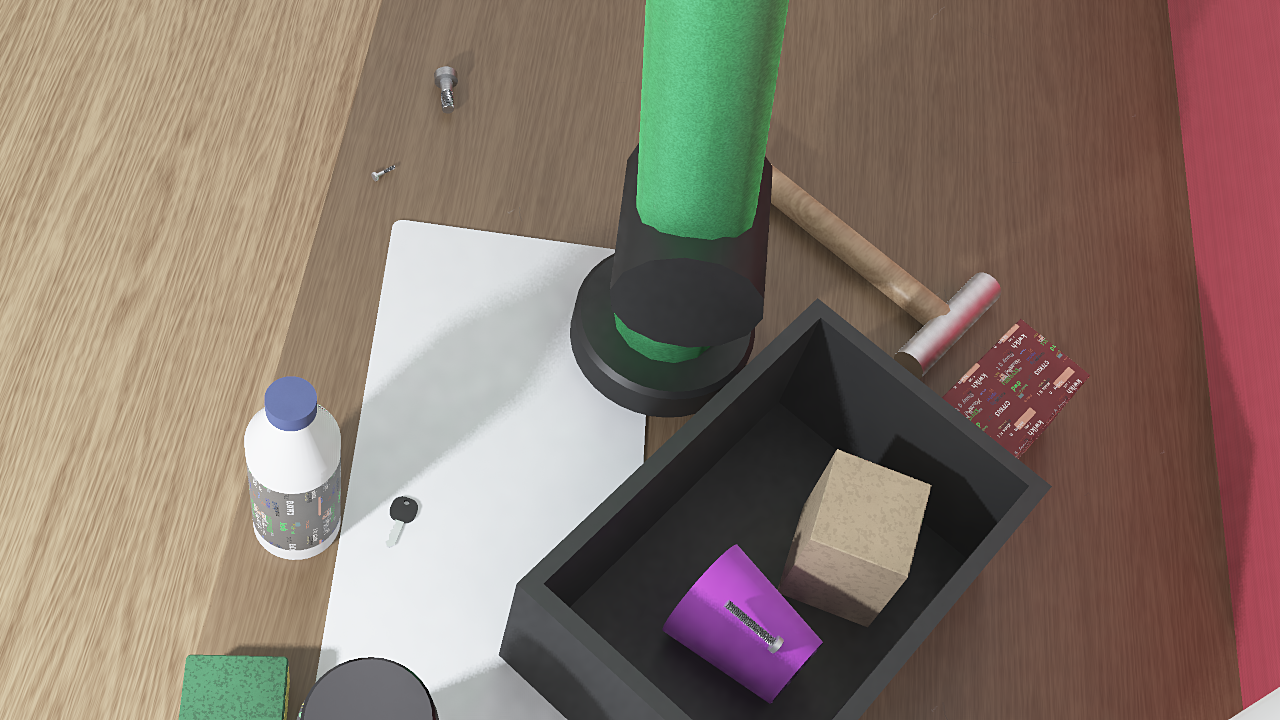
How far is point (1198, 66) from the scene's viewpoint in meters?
1.35

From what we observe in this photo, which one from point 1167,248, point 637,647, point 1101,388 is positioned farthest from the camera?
point 1167,248

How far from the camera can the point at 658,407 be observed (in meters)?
1.09

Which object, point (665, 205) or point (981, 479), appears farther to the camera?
point (981, 479)

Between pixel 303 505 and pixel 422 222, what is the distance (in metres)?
0.30

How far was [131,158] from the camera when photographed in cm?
212.3

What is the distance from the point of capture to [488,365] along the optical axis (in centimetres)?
110.9

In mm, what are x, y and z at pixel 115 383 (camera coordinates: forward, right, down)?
(1939, -672, 30)

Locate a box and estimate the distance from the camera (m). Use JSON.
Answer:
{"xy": [855, 538], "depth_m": 0.980}

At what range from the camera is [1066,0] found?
142.4 cm

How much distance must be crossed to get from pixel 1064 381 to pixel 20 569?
1.28m

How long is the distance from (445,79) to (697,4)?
47.0 cm

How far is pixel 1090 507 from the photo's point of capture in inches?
44.70

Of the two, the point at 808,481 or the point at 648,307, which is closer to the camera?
the point at 648,307

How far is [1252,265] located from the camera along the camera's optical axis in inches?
46.39

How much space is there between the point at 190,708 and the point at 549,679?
218 mm

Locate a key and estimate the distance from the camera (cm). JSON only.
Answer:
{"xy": [401, 516], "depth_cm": 103.2}

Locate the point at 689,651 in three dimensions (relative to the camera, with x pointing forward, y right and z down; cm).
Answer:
(101.6, 3.3, 19.6)

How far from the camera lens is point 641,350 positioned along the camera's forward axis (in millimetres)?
1091
